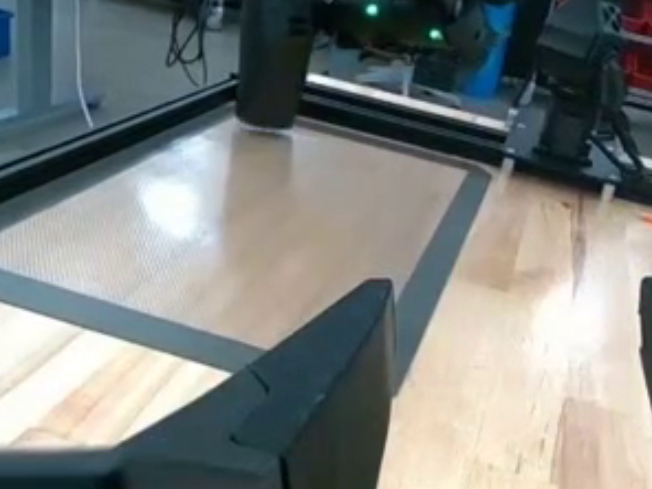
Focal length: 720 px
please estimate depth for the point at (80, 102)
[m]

3.157

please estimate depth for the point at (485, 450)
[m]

0.354

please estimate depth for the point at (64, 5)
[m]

3.375

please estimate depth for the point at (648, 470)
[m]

0.348

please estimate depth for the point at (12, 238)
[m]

0.482

